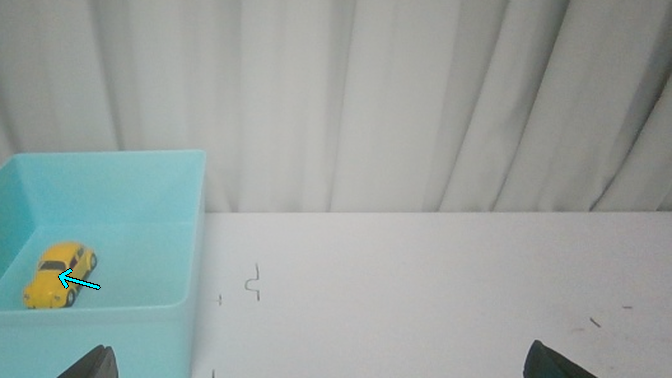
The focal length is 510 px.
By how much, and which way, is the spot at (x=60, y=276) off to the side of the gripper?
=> Left: 8.1 inches.
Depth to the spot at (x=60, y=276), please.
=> 19.2 inches.
